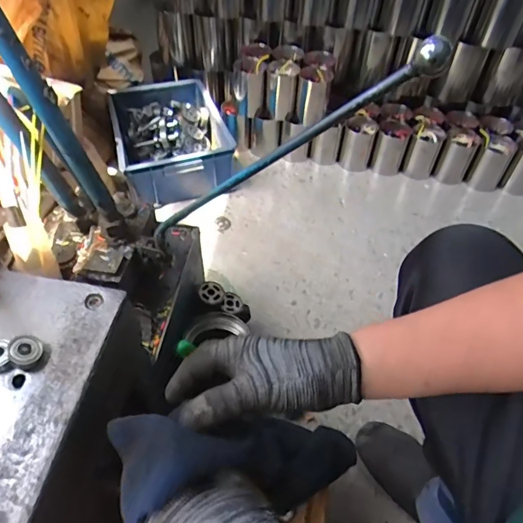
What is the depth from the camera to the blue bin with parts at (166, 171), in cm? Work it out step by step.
Edges: (115, 141), (236, 141)
Physical span across the line of sight ≈ 34.6 cm
Span in pixels = 236 − 115 = 121 px
Focal length ≈ 440 px
Distance = focal length × physical span / span in pixels = 440 × 34.6 / 121 = 125.8 cm
